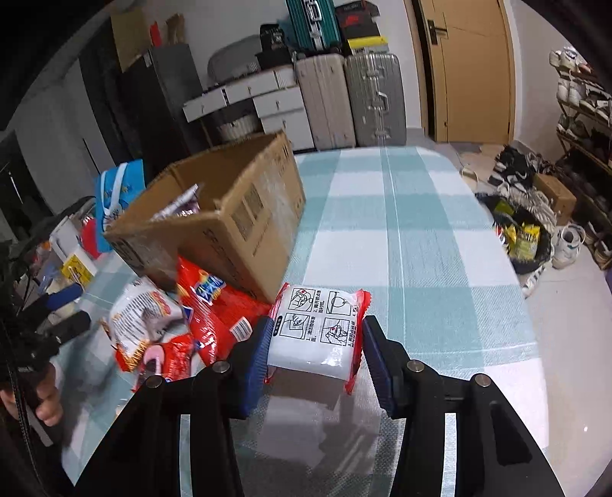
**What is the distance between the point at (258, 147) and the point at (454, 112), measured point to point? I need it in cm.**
Approximately 215.4 centimeters.

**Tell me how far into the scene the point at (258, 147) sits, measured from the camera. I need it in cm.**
Approximately 26.6 centimeters.

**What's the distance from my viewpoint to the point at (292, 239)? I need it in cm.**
Approximately 26.4 centimeters.

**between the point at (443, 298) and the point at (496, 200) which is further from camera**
The point at (496, 200).

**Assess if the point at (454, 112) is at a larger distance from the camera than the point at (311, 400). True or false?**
True.

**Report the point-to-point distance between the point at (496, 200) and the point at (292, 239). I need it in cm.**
Approximately 65.1 centimeters.

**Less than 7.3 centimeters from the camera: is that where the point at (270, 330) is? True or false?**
False.

